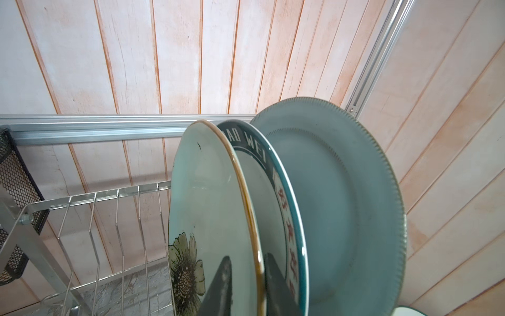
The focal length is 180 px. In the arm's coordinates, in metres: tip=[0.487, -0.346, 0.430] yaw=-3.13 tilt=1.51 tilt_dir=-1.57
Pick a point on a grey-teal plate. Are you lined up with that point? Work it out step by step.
Grey-teal plate: pixel (342, 205)
Where the gripper would land, going straight down: (245, 265)
Gap right in the image ~ 0.078 m
Gap up in the image ~ 0.050 m
Image right, in the arm's axes = (cos(yaw), sin(yaw)) = (cos(-3.13), sin(-3.13)) = (-1.000, -0.012)
Image up, in the arm's axes = (-sin(yaw), cos(yaw)) = (0.012, -1.000)
Move = gap right * image right + gap up * image up = 0.078 * (-1.000, -0.012) + 0.050 * (0.012, -1.000) = (-0.077, -0.051) m
New position = tip + move = (0.487, -0.346) + (-0.077, -0.051) = (0.410, -0.397) m
Distance to move = sqrt((-0.077)**2 + (-0.051)**2) = 0.092 m
Lined up (within 0.02 m)? 0.092 >= 0.02, so no
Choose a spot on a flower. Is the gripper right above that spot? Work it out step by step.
Flower: pixel (185, 274)
Where the gripper would land, going straight down: (245, 265)
Gap right in the image ~ -0.047 m
Gap up in the image ~ 0.048 m (measured parallel to the ground, though from here the point appears below the landing spot)
Image right, in the arm's axes = (cos(yaw), sin(yaw)) = (cos(-3.13), sin(-3.13)) = (-1.000, -0.012)
Image up, in the arm's axes = (-sin(yaw), cos(yaw)) = (0.012, -1.000)
Move = gap right * image right + gap up * image up = -0.047 * (-1.000, -0.012) + 0.048 * (0.012, -1.000) = (0.048, -0.047) m
New position = tip + move = (0.487, -0.346) + (0.048, -0.047) = (0.535, -0.393) m
Distance to move = sqrt(0.048**2 + (-0.047)**2) = 0.067 m
Lined up (within 0.02 m)? 0.067 >= 0.02, so no
